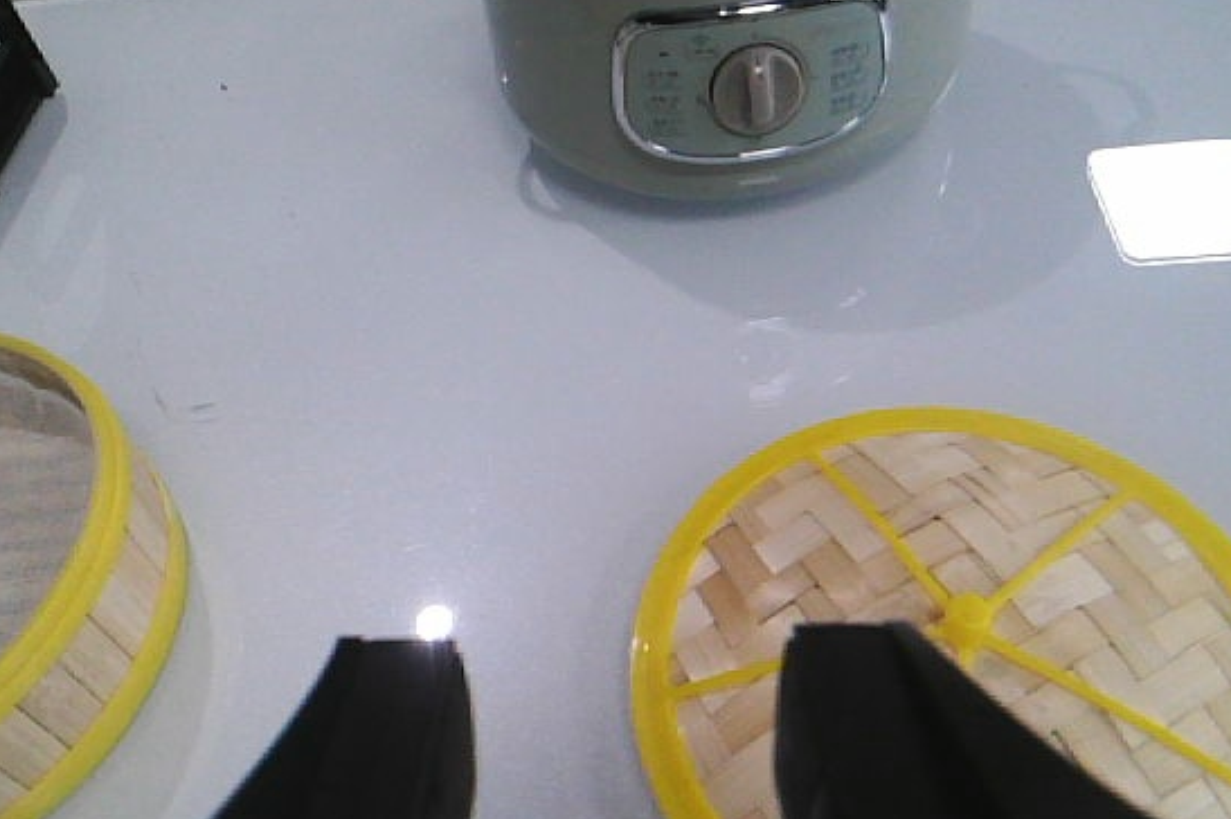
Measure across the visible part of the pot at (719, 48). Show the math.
Physical span ≈ 22.5 cm
Edges: (493, 47), (962, 47)
Apparent span = 962 − 493 = 469 px
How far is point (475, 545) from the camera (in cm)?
45.0
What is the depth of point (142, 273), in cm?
58.3
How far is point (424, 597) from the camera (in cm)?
43.7
